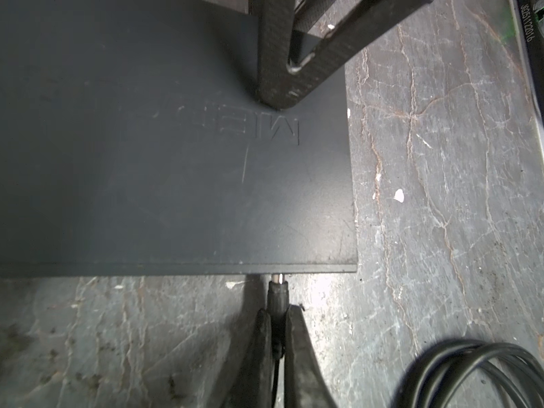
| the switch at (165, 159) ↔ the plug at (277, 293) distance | 2.5 inches |
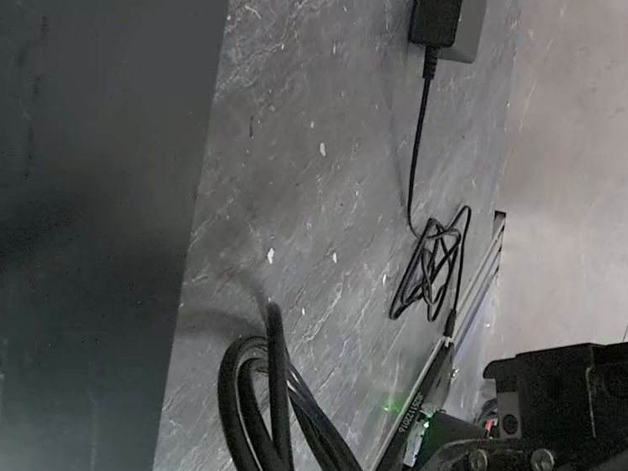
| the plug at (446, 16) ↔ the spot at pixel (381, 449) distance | 11.6 inches |
